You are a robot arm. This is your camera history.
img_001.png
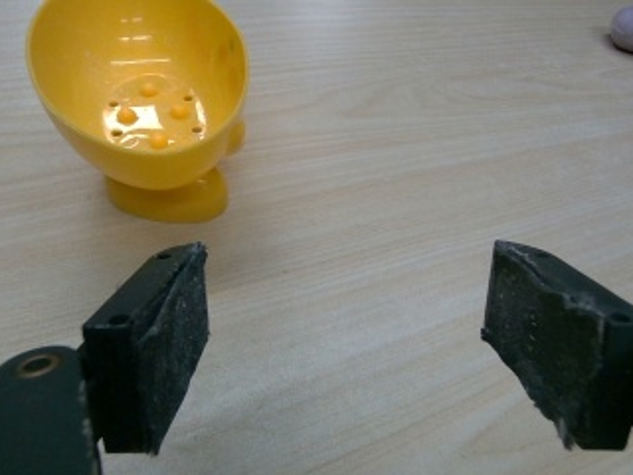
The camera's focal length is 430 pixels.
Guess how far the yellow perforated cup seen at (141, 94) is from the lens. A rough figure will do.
187 millimetres

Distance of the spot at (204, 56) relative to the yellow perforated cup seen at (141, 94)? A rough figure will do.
33 millimetres

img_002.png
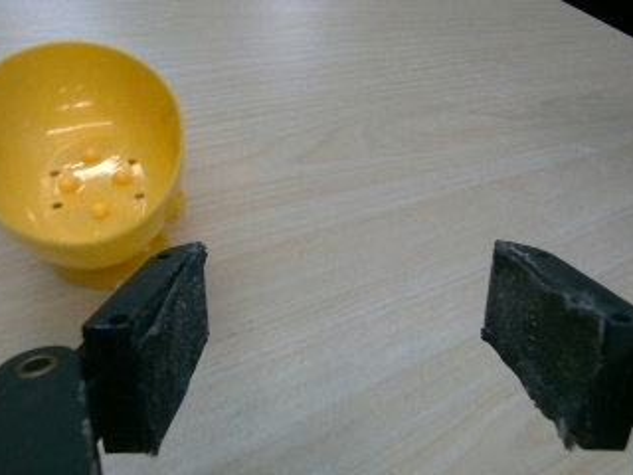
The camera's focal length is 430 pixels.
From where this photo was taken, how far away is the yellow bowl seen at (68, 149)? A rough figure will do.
191 millimetres

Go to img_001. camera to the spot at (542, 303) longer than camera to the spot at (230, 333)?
No

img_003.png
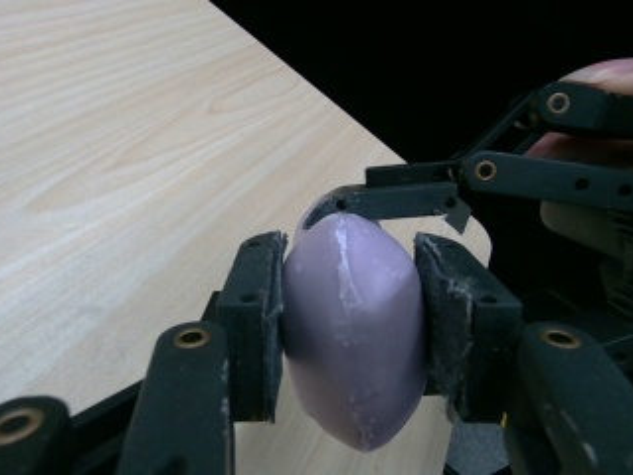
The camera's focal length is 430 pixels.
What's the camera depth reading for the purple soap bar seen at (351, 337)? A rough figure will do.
80 millimetres

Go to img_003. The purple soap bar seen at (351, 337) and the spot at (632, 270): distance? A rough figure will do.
73 millimetres

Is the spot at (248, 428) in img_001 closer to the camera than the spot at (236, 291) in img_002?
Yes

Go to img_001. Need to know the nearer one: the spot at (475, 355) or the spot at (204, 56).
The spot at (475, 355)

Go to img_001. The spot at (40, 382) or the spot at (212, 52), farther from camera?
The spot at (212, 52)

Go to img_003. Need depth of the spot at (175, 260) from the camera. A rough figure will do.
233 millimetres

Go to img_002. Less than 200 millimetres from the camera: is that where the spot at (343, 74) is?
No

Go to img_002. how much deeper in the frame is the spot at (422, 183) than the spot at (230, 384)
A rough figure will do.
101 millimetres

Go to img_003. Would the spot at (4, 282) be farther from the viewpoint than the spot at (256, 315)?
Yes

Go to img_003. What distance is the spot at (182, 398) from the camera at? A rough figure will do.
57 millimetres

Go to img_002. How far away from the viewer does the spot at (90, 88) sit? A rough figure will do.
195 millimetres

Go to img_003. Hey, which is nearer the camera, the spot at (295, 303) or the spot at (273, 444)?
The spot at (295, 303)

